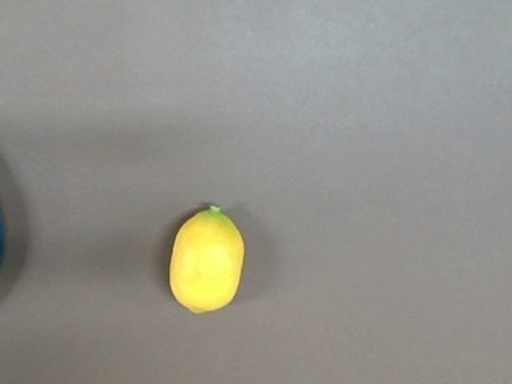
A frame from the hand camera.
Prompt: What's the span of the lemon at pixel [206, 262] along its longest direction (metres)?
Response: ~0.088 meters

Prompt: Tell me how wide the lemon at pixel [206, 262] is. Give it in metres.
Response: ~0.055 meters

